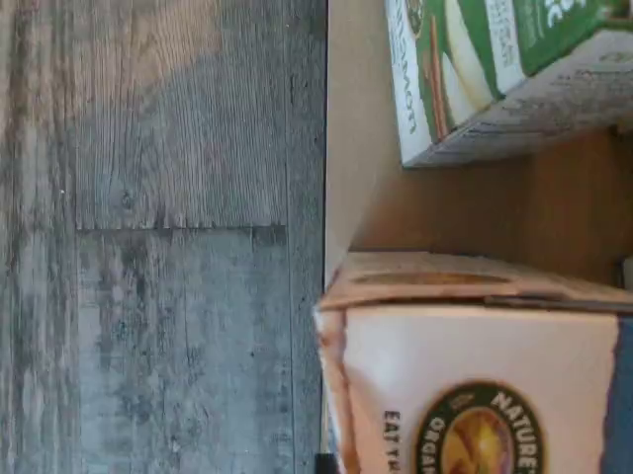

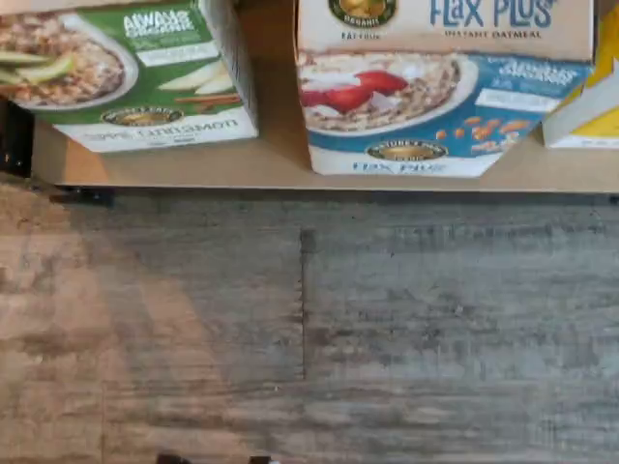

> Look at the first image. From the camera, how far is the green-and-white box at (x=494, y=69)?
14.0 centimetres.
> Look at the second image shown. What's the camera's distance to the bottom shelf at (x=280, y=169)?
44.4 centimetres.
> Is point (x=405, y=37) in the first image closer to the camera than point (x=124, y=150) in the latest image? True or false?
True.
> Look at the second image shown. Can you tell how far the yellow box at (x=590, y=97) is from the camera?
35.6 centimetres.
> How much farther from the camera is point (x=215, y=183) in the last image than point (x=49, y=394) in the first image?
6.9 centimetres.
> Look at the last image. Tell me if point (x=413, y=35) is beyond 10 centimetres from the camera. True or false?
True.
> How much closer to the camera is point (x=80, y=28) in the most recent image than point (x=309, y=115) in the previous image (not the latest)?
11.9 centimetres.
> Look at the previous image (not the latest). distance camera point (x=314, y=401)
37.5 centimetres.
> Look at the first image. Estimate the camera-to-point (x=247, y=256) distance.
37.4 centimetres.
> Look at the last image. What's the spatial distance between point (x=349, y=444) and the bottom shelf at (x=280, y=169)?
24.5 centimetres.
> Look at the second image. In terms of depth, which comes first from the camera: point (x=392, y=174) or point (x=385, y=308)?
Point (x=392, y=174).
